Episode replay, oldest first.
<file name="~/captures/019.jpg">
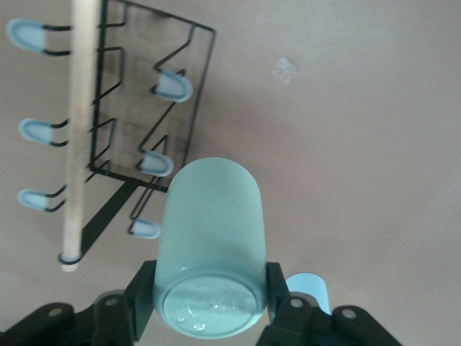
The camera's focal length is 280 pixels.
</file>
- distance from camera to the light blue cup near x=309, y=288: 45.4cm
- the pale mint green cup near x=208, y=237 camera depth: 13.0cm
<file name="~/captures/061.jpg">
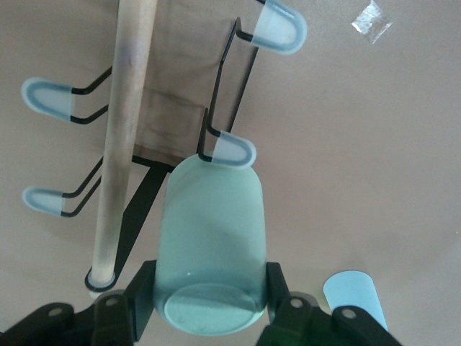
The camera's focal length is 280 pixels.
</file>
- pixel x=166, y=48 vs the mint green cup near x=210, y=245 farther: pixel x=166, y=48
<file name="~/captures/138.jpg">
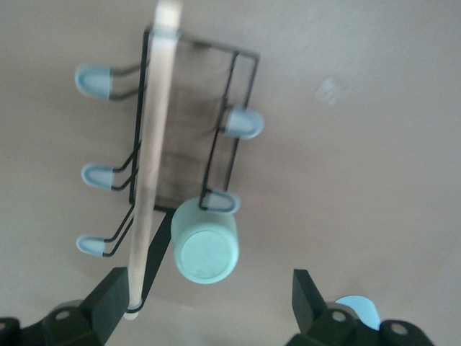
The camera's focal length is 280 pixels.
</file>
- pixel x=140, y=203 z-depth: 20.1cm
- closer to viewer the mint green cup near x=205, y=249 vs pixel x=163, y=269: the mint green cup near x=205, y=249
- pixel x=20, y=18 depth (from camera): 31.4cm
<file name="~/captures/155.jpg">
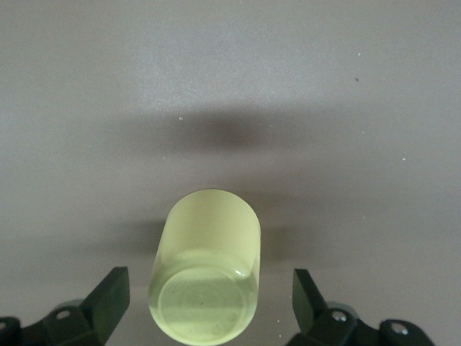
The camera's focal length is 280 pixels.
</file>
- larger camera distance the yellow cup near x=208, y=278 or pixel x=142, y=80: pixel x=142, y=80
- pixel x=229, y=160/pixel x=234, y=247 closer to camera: pixel x=234, y=247
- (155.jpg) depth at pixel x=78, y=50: 19.2cm
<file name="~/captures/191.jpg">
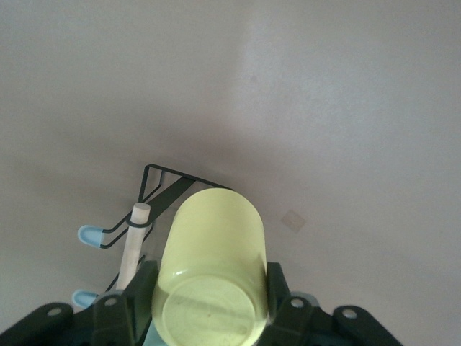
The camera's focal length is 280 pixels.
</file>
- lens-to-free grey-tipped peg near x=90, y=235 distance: 26.1cm
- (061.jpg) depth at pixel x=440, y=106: 29.0cm
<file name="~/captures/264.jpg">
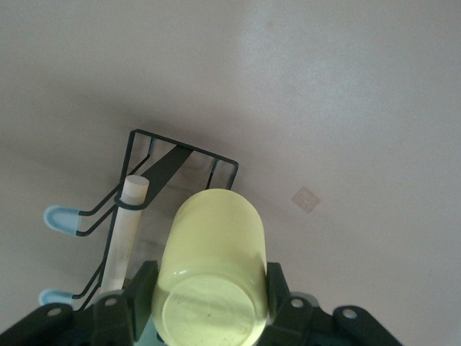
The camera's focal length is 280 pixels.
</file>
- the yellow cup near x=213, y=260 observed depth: 12.7cm
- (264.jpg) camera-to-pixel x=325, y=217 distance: 34.6cm
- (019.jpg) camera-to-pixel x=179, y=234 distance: 13.7cm
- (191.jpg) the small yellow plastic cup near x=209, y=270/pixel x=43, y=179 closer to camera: the small yellow plastic cup near x=209, y=270
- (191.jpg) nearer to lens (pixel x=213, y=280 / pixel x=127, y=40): pixel x=213, y=280
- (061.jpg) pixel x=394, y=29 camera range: 25.6cm
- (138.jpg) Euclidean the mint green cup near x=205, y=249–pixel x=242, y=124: 10.0cm
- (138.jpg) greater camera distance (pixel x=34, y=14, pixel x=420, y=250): pixel x=420, y=250
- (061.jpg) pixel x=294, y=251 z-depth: 39.9cm
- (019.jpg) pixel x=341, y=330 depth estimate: 9.8cm
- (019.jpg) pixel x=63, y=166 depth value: 41.2cm
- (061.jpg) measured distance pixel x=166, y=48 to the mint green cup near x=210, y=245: 21.6cm
